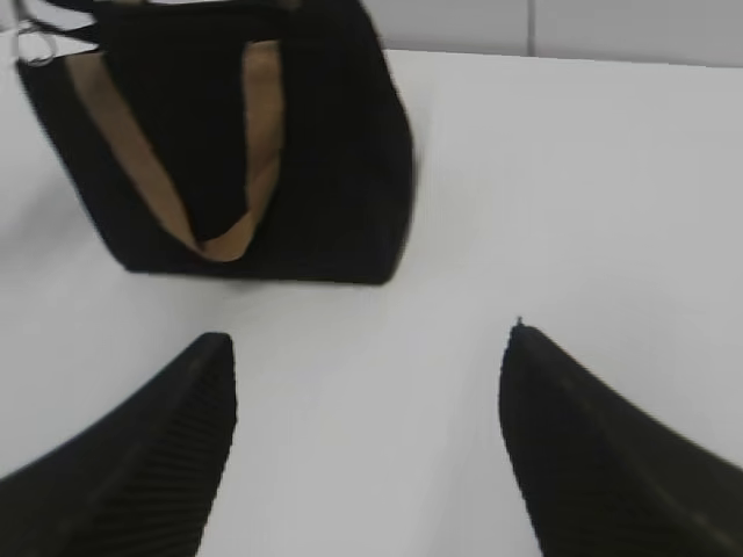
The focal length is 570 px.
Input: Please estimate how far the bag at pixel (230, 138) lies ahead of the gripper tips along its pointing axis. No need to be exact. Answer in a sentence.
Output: The along-axis distance from the fingertips to the bag at pixel (230, 138) works out to 29 centimeters.
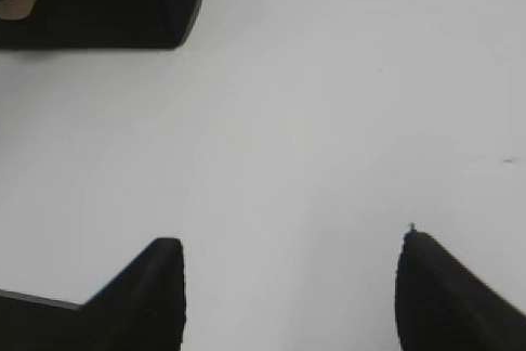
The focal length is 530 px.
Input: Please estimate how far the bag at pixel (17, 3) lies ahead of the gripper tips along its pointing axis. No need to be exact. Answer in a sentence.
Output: The along-axis distance from the fingertips to the bag at pixel (17, 3) works out to 33 centimeters.
